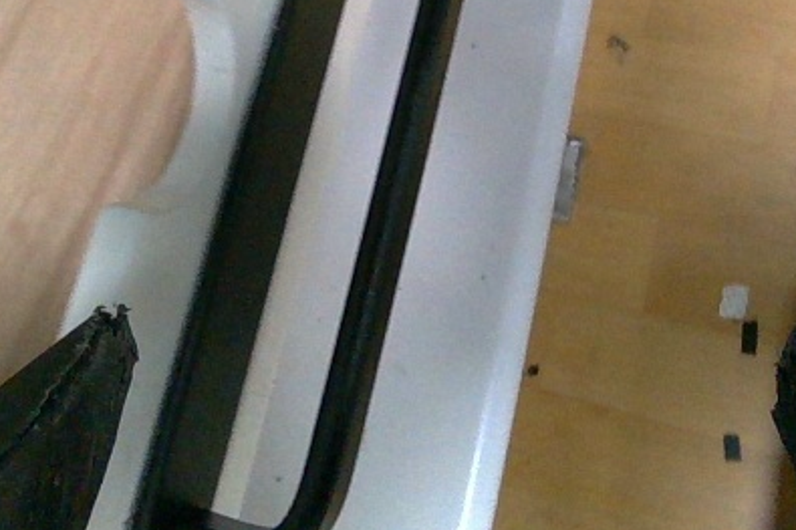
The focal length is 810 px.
(1) How far are the tips of the gripper jaws from the handle @ (389, 158)?
A) 2.8 centimetres
B) 5.7 centimetres
Solution: B)
